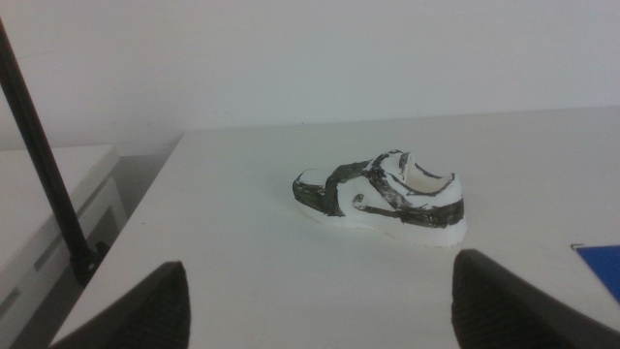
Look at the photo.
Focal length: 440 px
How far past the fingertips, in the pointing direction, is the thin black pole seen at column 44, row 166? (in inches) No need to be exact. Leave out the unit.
11
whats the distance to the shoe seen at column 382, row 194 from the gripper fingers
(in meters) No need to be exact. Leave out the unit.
0.27
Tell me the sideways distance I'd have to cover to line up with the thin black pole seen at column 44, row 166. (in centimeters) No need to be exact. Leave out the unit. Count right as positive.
-25
